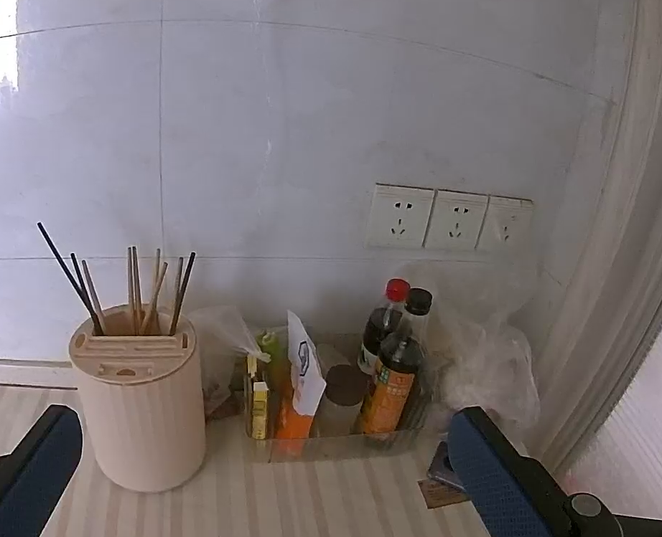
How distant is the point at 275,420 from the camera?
520 millimetres

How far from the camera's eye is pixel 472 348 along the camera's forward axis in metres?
0.55

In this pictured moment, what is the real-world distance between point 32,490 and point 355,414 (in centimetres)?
48.1

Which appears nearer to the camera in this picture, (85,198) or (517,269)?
(85,198)

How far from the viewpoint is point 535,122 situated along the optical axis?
534 mm

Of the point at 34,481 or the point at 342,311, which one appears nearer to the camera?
the point at 34,481

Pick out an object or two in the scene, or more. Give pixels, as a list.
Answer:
- chopsticks (138,291)

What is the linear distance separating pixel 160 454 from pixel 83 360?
133mm

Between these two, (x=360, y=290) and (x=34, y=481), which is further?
(x=360, y=290)

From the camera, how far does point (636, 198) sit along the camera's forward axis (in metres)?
0.48

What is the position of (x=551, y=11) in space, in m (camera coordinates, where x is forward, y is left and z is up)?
(0.459, -0.302, 0.332)

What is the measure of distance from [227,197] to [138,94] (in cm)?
15.6

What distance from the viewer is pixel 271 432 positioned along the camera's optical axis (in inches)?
20.67

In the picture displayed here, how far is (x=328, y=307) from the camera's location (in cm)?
60.2

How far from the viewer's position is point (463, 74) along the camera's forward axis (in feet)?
1.59

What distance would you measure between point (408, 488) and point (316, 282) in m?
0.30

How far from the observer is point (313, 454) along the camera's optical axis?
536 mm

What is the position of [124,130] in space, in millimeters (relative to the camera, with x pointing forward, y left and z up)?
(431, 222, 154)
